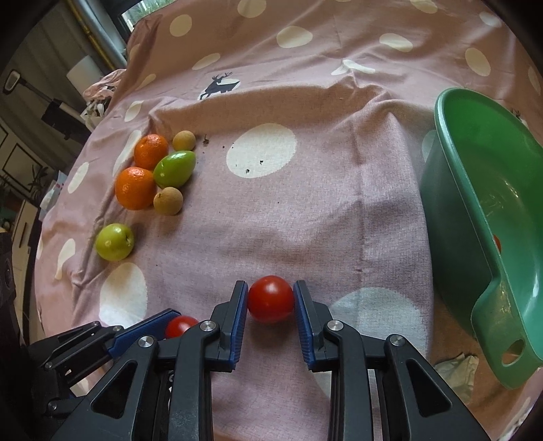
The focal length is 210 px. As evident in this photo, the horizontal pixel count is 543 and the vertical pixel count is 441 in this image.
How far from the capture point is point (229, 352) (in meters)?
0.068

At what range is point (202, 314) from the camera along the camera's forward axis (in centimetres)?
13.5

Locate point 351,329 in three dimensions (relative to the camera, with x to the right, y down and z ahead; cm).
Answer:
(3.3, 3.9, 7.4)

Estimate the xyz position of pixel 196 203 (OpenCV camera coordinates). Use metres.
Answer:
(-0.066, -0.026, 0.177)

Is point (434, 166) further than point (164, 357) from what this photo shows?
Yes

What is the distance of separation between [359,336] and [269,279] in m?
0.059

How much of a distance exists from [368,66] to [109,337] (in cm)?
40.2

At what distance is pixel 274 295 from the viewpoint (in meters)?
0.108

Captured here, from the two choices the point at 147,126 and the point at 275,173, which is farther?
the point at 147,126

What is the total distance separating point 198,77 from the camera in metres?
0.296

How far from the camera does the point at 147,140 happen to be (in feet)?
0.613

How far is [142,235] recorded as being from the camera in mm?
177

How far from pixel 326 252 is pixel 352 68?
0.706 feet

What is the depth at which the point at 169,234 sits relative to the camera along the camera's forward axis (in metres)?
0.170

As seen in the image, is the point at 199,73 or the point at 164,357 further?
the point at 199,73

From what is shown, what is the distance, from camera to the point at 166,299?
0.146 m

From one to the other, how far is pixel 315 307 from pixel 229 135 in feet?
0.629
